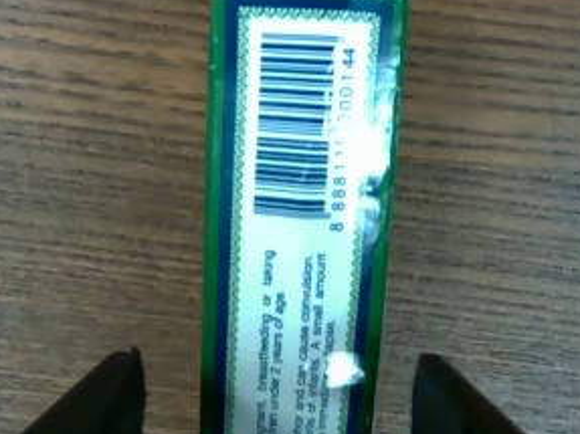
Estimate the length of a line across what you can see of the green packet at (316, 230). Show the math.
Real size ~ 2.3 cm
Endpoints: (207, 222), (388, 236)
Size in the image = sqrt((388 - 207)**2 + (236 - 222)**2) = 182 px
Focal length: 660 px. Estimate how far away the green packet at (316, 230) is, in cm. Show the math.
Distance = focal length * real size / size in the image = 660 * 2.3 / 182 = 8.3 cm
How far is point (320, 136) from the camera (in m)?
0.081
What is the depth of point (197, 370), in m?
0.123
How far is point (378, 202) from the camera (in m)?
0.084
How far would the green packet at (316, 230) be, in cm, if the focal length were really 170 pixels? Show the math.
Distance = focal length * real size / size in the image = 170 * 2.3 / 182 = 2.1 cm
